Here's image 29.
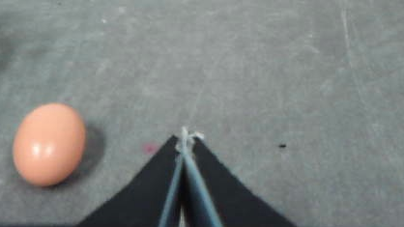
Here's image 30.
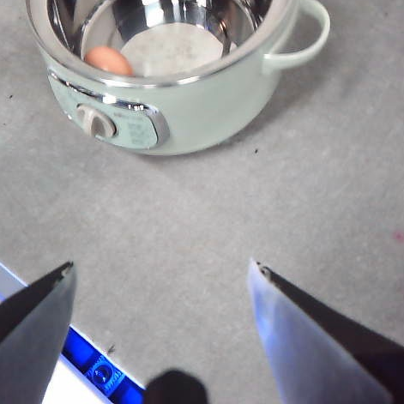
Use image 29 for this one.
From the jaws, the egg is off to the left as seen in the photo.
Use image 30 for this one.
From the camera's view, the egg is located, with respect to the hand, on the left.
